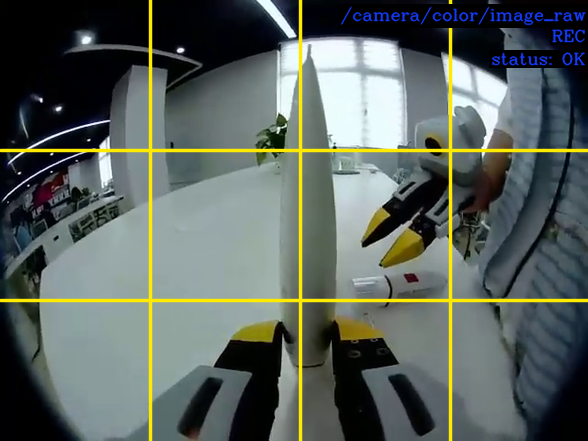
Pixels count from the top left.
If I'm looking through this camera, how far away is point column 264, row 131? ~1186 millimeters
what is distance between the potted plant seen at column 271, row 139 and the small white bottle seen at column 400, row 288 ~1173 millimeters
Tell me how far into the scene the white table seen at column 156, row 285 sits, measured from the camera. ~220 millimeters
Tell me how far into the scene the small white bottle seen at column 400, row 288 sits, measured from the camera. ~180 millimeters
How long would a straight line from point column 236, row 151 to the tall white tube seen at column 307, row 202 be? ~2931 millimeters
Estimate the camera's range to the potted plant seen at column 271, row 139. ~1116 millimeters
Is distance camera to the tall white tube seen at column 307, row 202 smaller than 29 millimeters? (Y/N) N
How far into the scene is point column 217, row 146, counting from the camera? ~2590 millimeters
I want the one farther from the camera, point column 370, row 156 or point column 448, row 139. Point column 370, row 156
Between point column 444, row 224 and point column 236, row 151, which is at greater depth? Point column 236, row 151
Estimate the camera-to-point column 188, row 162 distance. ~2760 millimeters
